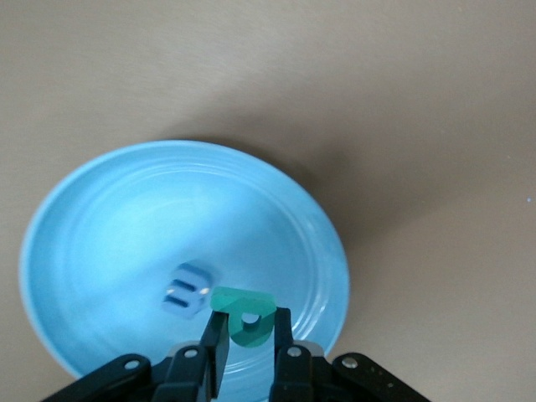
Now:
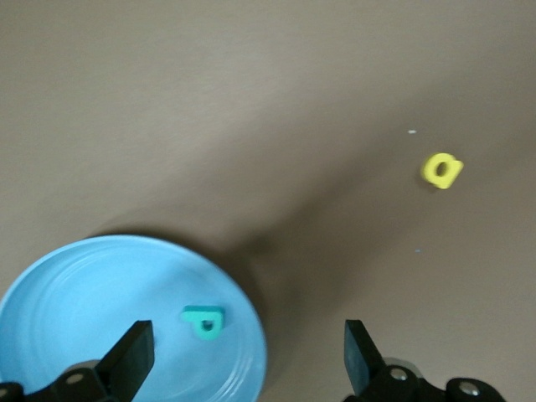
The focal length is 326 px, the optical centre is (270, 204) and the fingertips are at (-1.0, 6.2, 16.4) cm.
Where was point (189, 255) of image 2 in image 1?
[270, 176]
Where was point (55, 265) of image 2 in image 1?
[101, 178]
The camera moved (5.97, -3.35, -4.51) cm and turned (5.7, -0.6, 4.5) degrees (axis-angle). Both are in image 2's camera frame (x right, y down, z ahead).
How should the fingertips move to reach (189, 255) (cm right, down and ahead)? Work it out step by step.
In image 1: (270, 176)
Lens distortion: small
With the camera's turn undone = (270, 176) rotated by (-5.7, 0.6, -4.5) degrees = (272, 208)
Disparity in x = 272 − 189 = 83 px
Pixels from centre = 272 − 270 = 2 px
Depth = (focal length × move right − pixels from centre × move ahead) ÷ disparity = (326 × 5.97 − 2 × (-4.51)) ÷ 83 = (1946.22 − (-9.02)) ÷ 83 = 1955.24 ÷ 83 = 23.6 cm
Right of the camera = (x − centre x) × depth ÷ focal length = (189 − 270) × 23.6 ÷ 326 = -5.9 cm
Down from the camera = (y − centre y) × depth ÷ focal length = (255 − 204) × 23.6 ÷ 326 = 3.7 cm
From the fingertips = (right, down, depth) − fingertips = (-5.9, 3.7, 23.6) − (-1.0, 6.2, 16.4) = (-4.9, -2.5, 7.2) cm
If I closed now, would that point be between the fingertips? no
